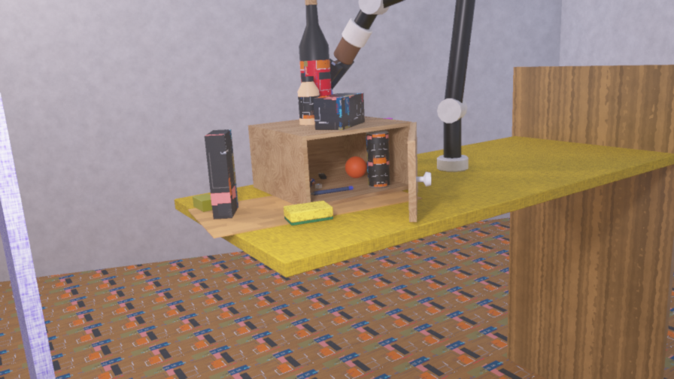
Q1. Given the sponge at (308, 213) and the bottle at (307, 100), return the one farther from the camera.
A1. bottle

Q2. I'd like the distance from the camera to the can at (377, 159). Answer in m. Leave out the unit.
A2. 1.29

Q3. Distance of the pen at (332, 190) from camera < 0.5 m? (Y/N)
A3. N

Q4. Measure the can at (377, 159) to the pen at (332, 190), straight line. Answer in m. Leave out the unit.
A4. 0.13

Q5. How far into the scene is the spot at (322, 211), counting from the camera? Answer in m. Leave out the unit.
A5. 1.11

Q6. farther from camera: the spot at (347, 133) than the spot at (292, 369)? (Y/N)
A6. N

